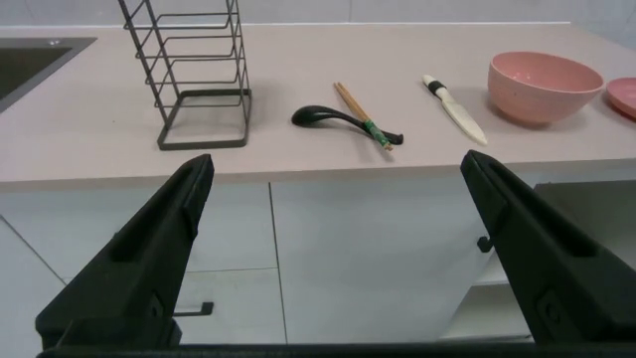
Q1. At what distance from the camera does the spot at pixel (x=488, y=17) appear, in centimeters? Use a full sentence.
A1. The depth of the spot at pixel (x=488, y=17) is 89.1 centimeters.

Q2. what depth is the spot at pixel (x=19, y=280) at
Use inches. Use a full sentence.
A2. Relative to the camera, the spot at pixel (x=19, y=280) sits at a depth of 21.4 inches.

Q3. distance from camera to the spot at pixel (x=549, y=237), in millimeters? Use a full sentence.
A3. The distance from the camera to the spot at pixel (x=549, y=237) is 85 millimeters.

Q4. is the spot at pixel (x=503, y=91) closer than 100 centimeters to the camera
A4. yes

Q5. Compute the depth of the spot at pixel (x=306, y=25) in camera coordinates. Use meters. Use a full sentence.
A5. The distance from the camera to the spot at pixel (x=306, y=25) is 0.857 meters.

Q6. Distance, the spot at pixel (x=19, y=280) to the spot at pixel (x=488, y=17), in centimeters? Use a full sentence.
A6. distance from the spot at pixel (x=19, y=280) to the spot at pixel (x=488, y=17) is roughly 119.9 centimeters

